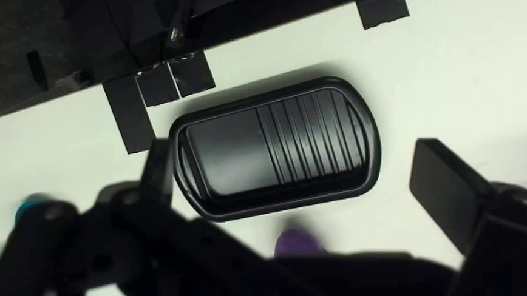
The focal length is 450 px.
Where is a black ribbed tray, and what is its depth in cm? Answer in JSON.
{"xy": [277, 147], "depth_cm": 57.2}
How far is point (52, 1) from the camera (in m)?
1.500
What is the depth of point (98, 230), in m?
0.112
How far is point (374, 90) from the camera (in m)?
0.527
